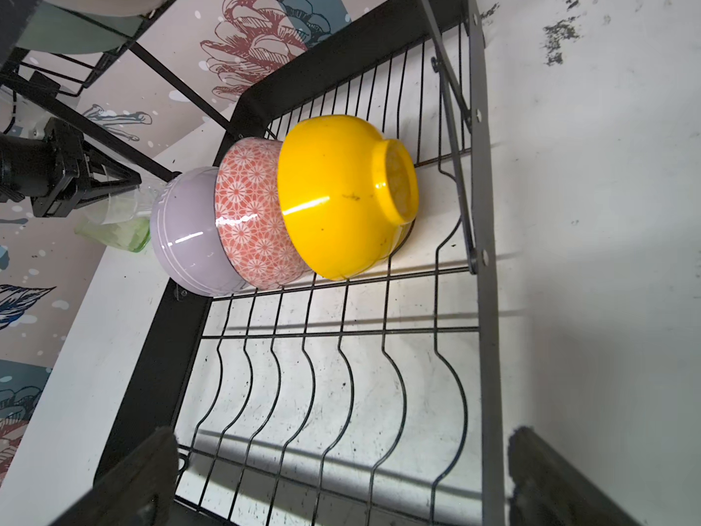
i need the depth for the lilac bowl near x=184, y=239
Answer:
about 261 mm
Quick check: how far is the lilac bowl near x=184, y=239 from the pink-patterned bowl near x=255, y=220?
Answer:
about 79 mm
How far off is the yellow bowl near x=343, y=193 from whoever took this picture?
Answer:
about 193 mm
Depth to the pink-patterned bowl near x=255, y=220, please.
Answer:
about 223 mm
